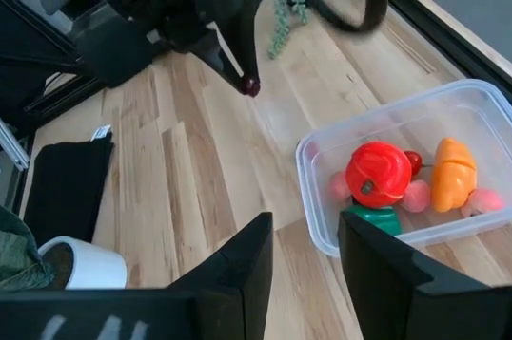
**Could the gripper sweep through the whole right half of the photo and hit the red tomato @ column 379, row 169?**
yes

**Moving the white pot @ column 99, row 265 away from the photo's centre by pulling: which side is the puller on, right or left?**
left

